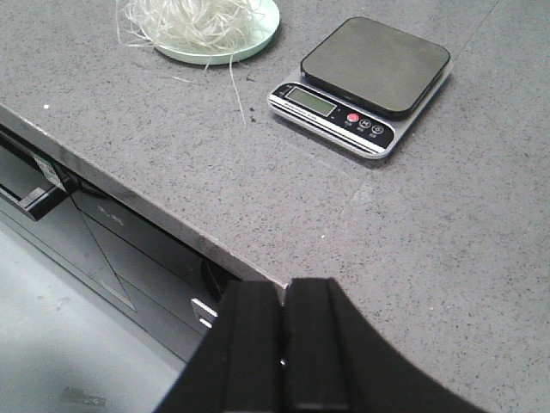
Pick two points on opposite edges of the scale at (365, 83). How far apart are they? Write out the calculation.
Actual size ≈ 14.2 cm
Edge pixels: (316, 47), (413, 120)
Size in pixels = √((413 − 316)² + (120 − 47)²) = 121 px
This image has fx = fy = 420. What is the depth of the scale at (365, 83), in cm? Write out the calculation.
Depth = focal length × actual size / size in pixels = 420 × 14.2 / 121 = 49.3 cm
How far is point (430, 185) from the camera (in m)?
0.423
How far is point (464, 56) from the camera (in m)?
0.561
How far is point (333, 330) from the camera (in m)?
0.090
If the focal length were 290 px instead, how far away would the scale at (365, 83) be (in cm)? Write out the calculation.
Depth = focal length × actual size / size in pixels = 290 × 14.2 / 121 = 34.0 cm
